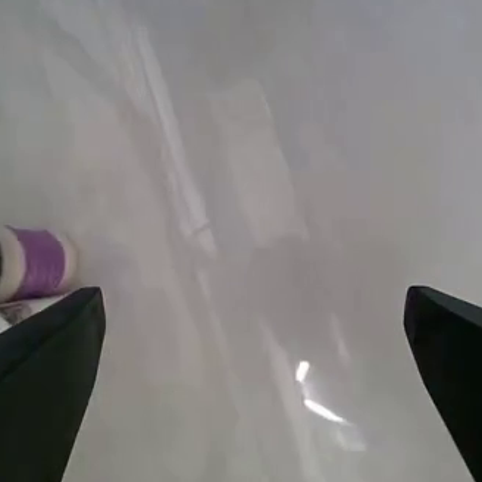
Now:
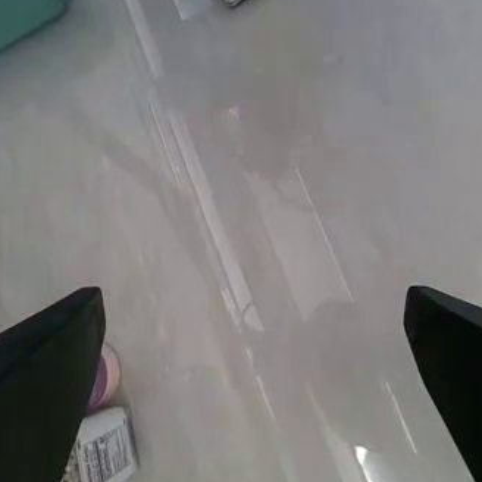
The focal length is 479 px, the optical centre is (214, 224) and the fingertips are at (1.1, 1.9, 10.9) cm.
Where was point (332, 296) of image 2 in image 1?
[290, 230]
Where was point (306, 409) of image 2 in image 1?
[256, 334]
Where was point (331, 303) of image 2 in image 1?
[288, 237]
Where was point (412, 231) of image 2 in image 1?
[373, 164]
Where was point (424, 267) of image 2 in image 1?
[381, 201]
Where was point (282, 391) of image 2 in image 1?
[234, 316]
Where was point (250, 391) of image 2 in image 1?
[201, 311]
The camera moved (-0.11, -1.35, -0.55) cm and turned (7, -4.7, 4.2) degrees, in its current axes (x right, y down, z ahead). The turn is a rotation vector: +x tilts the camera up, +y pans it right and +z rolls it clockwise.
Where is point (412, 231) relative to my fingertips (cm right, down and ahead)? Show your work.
Same point in image 1: (373, 164)
Lens distortion: small
With the camera's turn undone = (373, 164) rotated by (-7, 4.7, -4.2) degrees = (413, 209)
Disparity in y = 209 - 231 = -22 px
Pixels from centre = 209 - 224 = -15 px
Depth = (focal length · move down - pixels from centre · move ahead) / disparity = (479 · (-1.35) - (-15) · (-0.55)) / (-22) = (-646.65 - 8.25) / (-22) = -654.9 / (-22) = 29.8 cm
Right of the camera = (x - centre x) · depth / focal length = (412 - 214) · 29.8 / 479 = 12.3 cm
Down from the camera = (y - centre y) · depth / focal length = (231 - 224) · 29.8 / 479 = 0.4 cm
From the fingertips = (right, down, depth) - fingertips = (12.3, 0.4, 29.8) - (1.1, 1.9, 10.9) = (11.2, -1.5, 18.9) cm
Between the fingers? no
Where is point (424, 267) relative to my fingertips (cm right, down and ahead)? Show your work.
Same point in image 1: (381, 201)
Lens distortion: small
With the camera's turn undone = (381, 201) rotated by (-7, 4.7, -4.2) degrees = (426, 246)
Disparity in y = 246 - 267 = -21 px
Pixels from centre = 246 - 224 = 22 px
Depth = (focal length · move down - pixels from centre · move ahead) / disparity = (479 · (-1.35) - 22 · (-0.55)) / (-21) = (-646.65 - (-12.1)) / (-21) = -634.55 / (-21) = 30.2 cm
Right of the camera = (x - centre x) · depth / focal length = (424 - 214) · 30.2 / 479 = 13.2 cm
Down from the camera = (y - centre y) · depth / focal length = (267 - 224) · 30.2 / 479 = 2.7 cm
From the fingertips = (right, down, depth) - fingertips = (13.2, 2.7, 30.2) - (1.1, 1.9, 10.9) = (12.1, 0.8, 19.3) cm
Between the fingers? no
